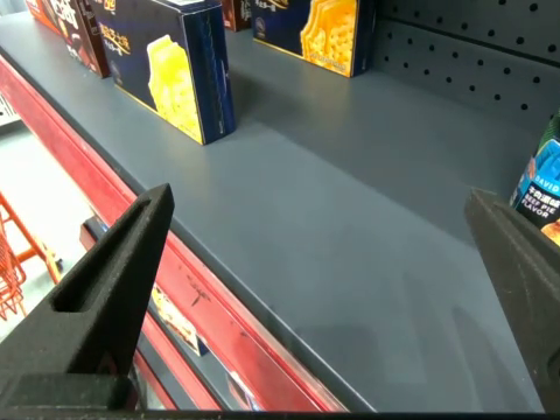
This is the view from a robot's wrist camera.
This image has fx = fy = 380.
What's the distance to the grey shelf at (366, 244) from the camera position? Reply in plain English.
The grey shelf at (366, 244) appears at a camera distance of 256 mm.
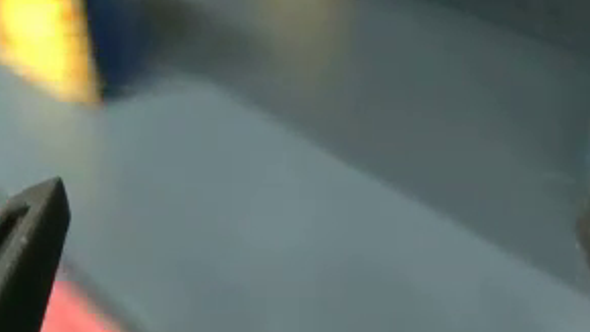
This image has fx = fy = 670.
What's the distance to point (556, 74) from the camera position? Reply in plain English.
Point (556, 74) appears at a camera distance of 380 mm.
